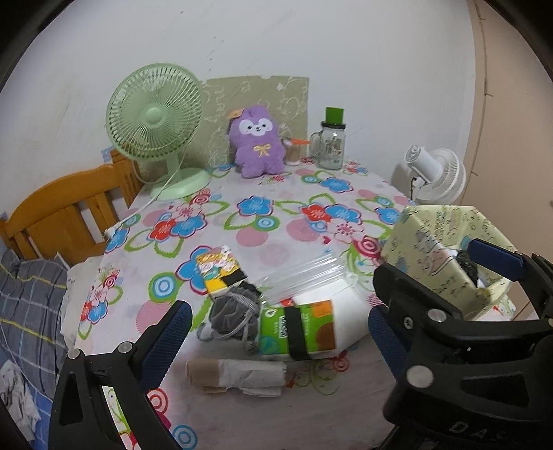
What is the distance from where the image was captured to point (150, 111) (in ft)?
0.976

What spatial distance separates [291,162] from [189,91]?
14.86 inches

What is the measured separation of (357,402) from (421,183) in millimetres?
862

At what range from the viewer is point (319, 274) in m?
0.249

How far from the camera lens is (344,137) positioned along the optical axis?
1.800 feet

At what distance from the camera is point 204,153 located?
60.3 centimetres

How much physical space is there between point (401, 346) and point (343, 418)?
15.1 cm

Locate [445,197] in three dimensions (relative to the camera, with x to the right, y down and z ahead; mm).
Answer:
(650, -172, 632)

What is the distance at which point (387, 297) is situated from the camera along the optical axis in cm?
9.2

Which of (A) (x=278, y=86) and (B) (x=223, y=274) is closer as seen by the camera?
(B) (x=223, y=274)

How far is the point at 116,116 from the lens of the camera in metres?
0.279

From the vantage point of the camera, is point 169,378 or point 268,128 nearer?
point 169,378

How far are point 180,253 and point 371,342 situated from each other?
1.005ft

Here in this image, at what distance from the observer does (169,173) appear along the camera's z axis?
1.601 ft

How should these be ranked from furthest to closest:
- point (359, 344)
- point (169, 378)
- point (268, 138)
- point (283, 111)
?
point (283, 111) → point (268, 138) → point (359, 344) → point (169, 378)

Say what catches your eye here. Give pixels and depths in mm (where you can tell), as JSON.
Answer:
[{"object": "small yellow cartoon packet", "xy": [221, 270], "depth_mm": 266}, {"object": "tissue pack", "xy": [308, 329], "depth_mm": 187}, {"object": "clear plastic bag", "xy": [304, 273]}, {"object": "grey drawstring pouch", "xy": [235, 312], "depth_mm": 206}]

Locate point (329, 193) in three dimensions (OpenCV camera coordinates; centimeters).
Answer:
(11.7, -11.3, 48.0)

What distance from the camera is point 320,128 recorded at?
653 mm
